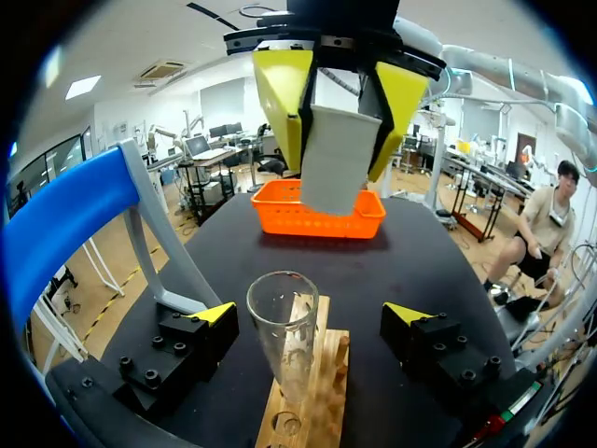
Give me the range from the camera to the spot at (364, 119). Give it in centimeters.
about 7.1 centimeters
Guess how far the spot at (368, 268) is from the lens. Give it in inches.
about 14.2 inches
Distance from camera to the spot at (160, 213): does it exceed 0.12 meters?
yes
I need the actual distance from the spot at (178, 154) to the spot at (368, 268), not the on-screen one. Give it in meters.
about 3.551 meters
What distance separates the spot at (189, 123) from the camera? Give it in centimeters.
about 236.7 centimeters
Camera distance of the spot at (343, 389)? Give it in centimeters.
about 16.6 centimeters
